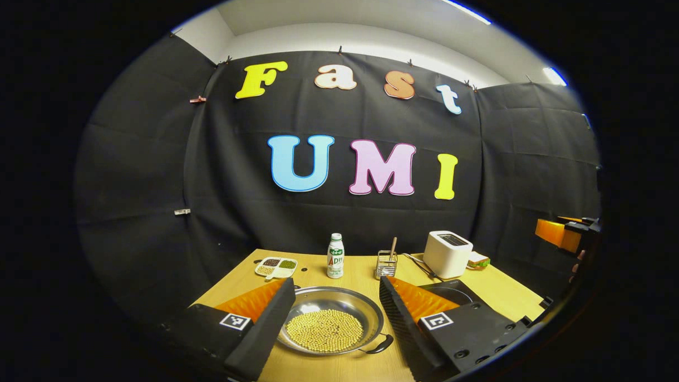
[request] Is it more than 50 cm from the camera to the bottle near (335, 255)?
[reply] yes
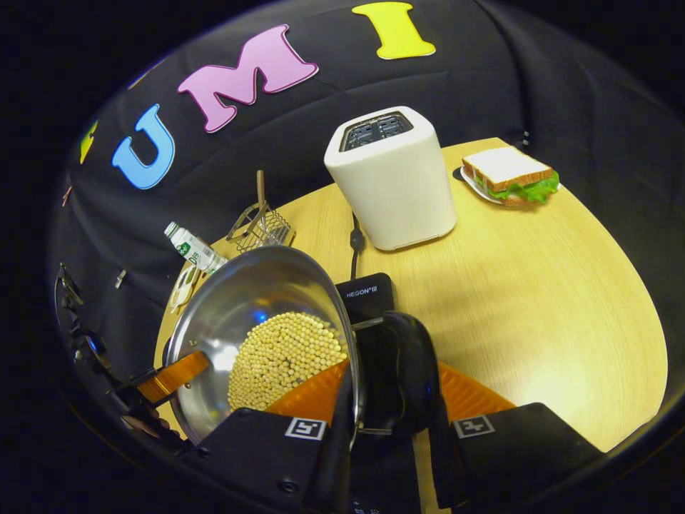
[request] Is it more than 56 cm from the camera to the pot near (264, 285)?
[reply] no
